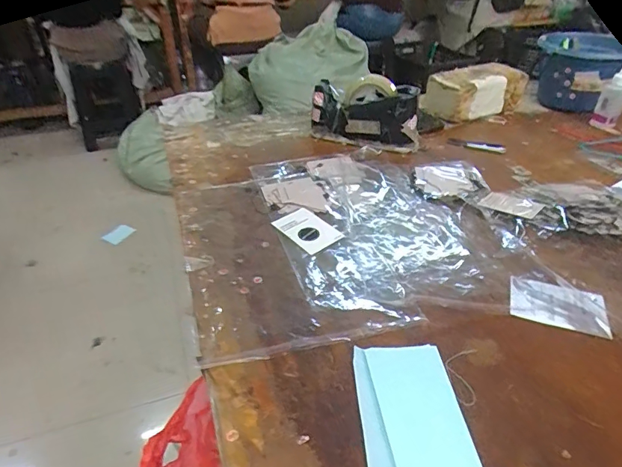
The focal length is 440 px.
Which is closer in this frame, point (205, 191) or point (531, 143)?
point (205, 191)

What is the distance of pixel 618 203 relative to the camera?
0.626 meters

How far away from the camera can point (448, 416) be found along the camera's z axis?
389mm

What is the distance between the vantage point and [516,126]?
0.906 meters

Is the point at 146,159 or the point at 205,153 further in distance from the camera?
the point at 146,159

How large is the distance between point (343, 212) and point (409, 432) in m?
0.343

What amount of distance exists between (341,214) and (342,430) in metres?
0.334

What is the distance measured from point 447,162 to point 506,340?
375 millimetres

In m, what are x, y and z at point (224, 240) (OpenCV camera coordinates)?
(-0.117, 0.010, 0.594)

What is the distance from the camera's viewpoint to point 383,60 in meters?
2.388

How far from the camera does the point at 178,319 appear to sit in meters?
1.483

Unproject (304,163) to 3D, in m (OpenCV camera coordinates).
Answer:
(-0.011, -0.120, 0.751)

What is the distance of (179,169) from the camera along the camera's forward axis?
74.9 centimetres

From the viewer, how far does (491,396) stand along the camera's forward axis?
0.408 m

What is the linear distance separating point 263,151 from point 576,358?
0.586 meters

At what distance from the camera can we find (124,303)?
162.5cm

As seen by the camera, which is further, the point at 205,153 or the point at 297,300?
the point at 205,153

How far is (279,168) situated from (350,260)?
265 mm

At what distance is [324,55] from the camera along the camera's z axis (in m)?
2.092

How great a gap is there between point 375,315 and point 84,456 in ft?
3.392

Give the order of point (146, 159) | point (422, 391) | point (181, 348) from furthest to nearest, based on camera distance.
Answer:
point (146, 159), point (181, 348), point (422, 391)

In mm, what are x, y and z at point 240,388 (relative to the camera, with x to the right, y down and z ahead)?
(-67, 146, 413)

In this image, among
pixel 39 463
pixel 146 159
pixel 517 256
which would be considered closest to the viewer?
pixel 517 256
